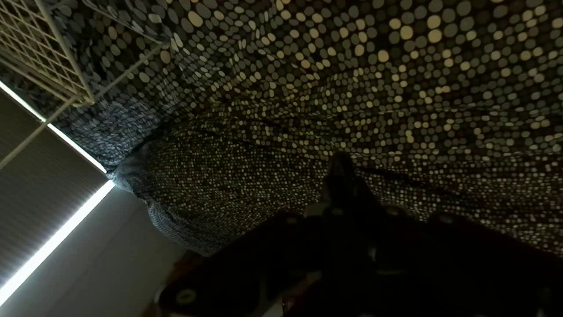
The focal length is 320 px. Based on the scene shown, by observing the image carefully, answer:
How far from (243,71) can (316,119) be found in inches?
5.45

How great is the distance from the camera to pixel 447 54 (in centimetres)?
32.2

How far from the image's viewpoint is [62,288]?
1399 millimetres

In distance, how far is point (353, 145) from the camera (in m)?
0.451

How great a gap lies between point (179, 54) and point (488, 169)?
1.591 ft

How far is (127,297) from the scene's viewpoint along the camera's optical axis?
5.186 feet

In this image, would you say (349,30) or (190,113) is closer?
(349,30)

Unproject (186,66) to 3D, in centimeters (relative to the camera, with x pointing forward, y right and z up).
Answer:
(55.5, -16.8, 16.0)

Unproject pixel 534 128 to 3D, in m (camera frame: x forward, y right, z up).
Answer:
(0.333, 0.258, 0.032)

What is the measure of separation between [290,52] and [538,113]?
282 mm

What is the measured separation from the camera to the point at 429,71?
342 millimetres

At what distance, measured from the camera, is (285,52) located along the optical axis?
430 mm

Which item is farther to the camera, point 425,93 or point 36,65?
point 36,65

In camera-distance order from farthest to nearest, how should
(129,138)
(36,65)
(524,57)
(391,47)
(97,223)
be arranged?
(97,223) > (129,138) > (36,65) > (391,47) > (524,57)

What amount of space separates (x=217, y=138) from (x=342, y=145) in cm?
23.0

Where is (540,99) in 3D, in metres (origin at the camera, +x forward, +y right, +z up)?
(0.312, 0.248, 0.058)

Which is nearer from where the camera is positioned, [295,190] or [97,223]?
[295,190]

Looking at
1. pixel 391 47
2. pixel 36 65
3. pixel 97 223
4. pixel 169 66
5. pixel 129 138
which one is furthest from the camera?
pixel 97 223

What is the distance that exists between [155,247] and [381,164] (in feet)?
5.008

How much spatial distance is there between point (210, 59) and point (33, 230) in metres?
1.303

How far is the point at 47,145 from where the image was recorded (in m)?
1.362

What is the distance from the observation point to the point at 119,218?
5.106 feet

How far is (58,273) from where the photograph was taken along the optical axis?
139.4cm
